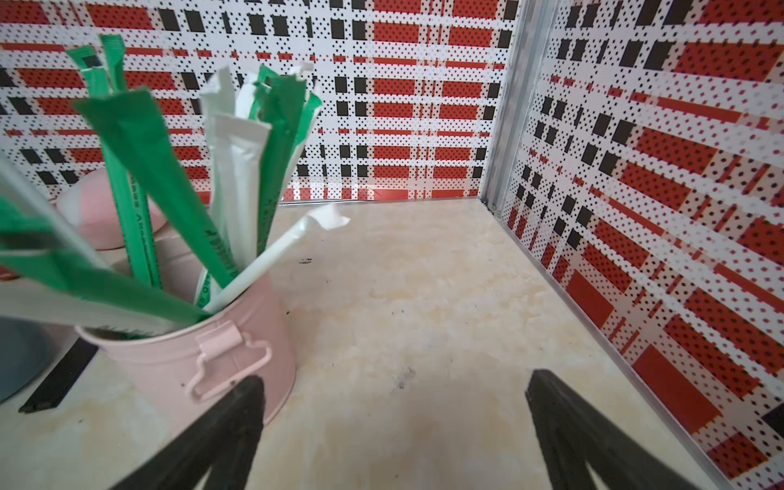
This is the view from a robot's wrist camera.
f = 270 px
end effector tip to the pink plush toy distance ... 42 centimetres.
